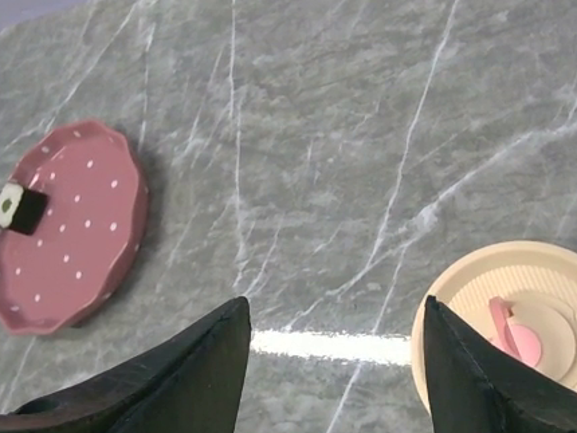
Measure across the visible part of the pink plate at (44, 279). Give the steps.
True span ≈ 18.9 cm
Edge pixels: (16, 333), (114, 131)
Apparent span = sqrt((114 - 16)^2 + (333 - 131)^2) = 225 px
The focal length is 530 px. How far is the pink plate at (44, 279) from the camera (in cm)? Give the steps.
Distance from the camera = focal length * true span / apparent span = 530 * 18.9 / 225 = 44.5 cm
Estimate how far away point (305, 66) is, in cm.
41.0
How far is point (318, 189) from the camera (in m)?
0.372
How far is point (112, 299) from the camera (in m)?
0.430
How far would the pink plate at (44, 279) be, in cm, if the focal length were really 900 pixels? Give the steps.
Distance from the camera = focal length * true span / apparent span = 900 * 18.9 / 225 = 75.6 cm
